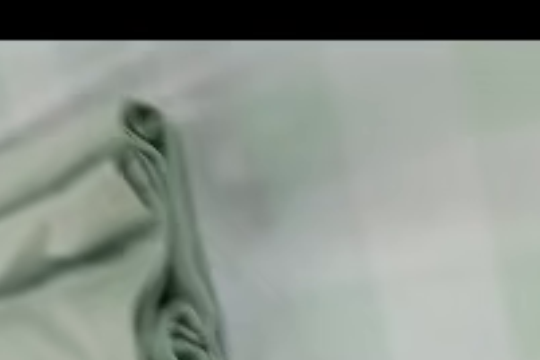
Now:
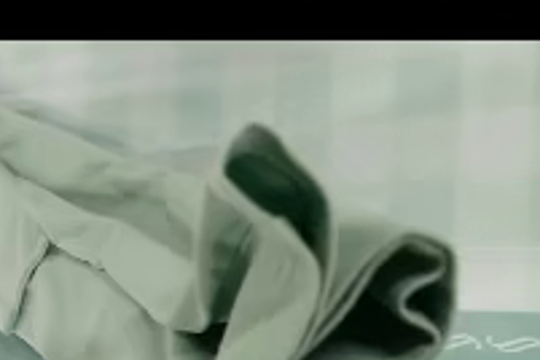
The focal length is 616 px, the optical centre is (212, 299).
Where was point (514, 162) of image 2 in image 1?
[268, 289]
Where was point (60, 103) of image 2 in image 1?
out of view
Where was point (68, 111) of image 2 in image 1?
out of view
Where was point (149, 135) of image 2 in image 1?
out of view
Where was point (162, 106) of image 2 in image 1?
out of view
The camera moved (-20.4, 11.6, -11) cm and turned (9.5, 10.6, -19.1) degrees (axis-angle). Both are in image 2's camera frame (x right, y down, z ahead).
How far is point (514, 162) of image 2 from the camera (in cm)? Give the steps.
In image 1: (268, 289)
Lens distortion: small
Without the rotation = (268, 289) rotated by (-9.5, -10.6, 19.1) degrees = (139, 390)
Shift in x = 139 - 514 = -375 px
Pixels from centre = 139 - 212 = -73 px
Depth = (focal length * move right - pixels from centre * move ahead) / shift = (616 * (-20.4) - (-73) * (-11)) / (-375) = (-12566.4 - 803) / (-375) = -13369.4 / (-375) = 35.7 cm
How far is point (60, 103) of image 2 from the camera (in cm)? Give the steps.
In image 1: out of view, so can't triangulate
Depth ≈ 50.4 cm
